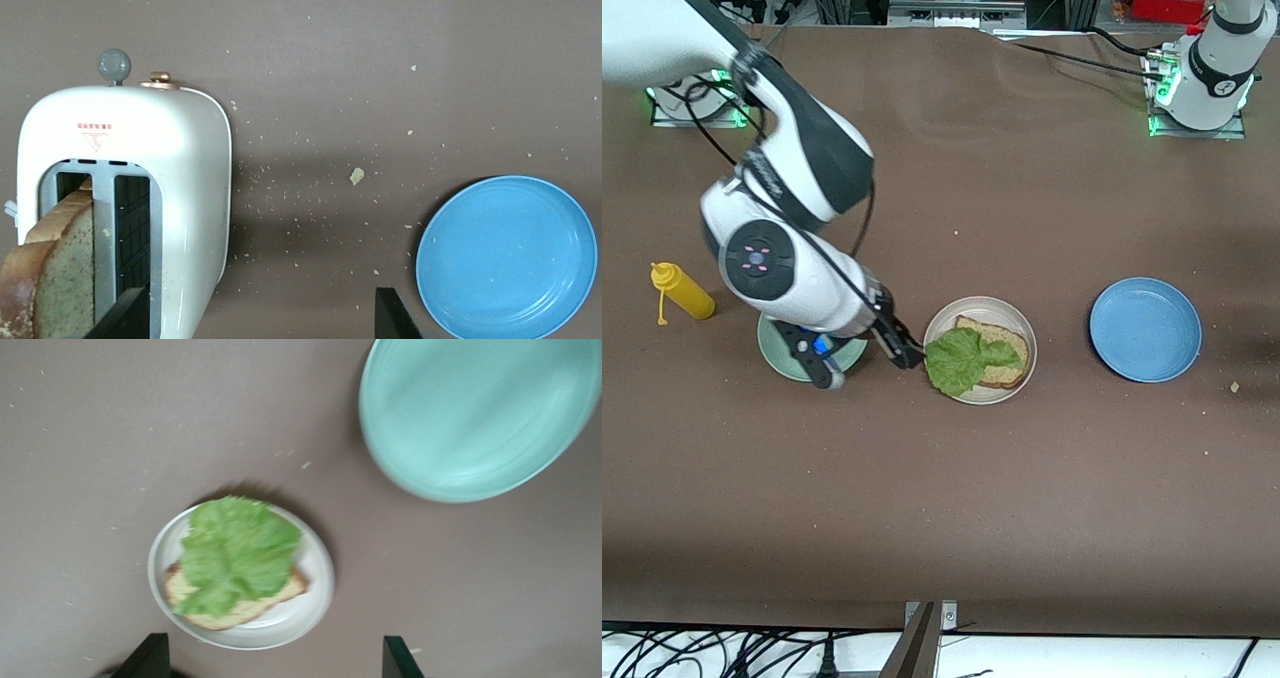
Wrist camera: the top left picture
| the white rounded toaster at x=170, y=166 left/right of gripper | Left. |
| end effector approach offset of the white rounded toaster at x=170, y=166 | 10.5 centimeters. |
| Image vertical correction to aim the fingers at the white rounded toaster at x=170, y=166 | Up. |
